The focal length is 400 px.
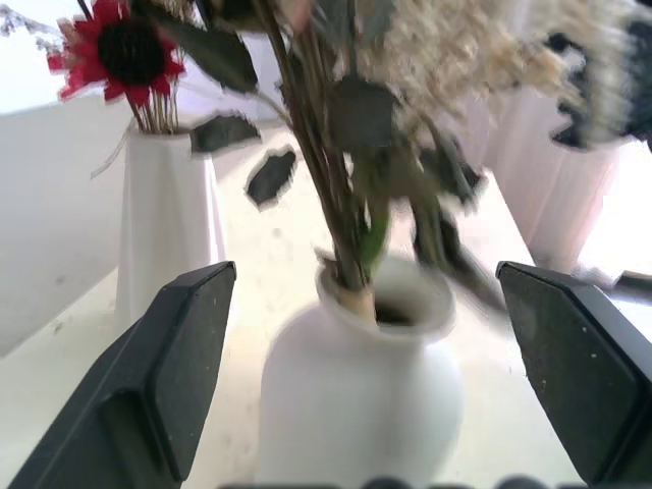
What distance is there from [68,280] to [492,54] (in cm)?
35.5

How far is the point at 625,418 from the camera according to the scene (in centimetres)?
6.1

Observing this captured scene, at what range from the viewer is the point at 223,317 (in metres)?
0.10

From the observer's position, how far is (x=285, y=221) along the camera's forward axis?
0.47 meters

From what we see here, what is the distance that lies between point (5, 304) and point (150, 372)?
32.2 cm

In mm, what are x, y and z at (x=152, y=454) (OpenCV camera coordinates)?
(-29, 34, 65)

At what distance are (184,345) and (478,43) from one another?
0.302 feet

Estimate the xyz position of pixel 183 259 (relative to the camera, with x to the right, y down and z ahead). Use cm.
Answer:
(-8.7, 0.7, 24.1)

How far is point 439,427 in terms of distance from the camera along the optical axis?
14.1 cm

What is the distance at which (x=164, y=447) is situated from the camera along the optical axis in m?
0.06

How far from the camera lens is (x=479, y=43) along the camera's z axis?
9.3 cm

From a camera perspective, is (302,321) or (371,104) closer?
(371,104)

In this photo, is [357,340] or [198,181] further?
[198,181]

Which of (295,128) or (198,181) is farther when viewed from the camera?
(198,181)

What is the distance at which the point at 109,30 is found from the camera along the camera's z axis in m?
0.17

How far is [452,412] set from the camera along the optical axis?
0.480 ft

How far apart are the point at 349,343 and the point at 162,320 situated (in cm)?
7.5

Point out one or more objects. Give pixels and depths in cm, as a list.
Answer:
- red daisy-like flower (126, 51): 17.5 cm
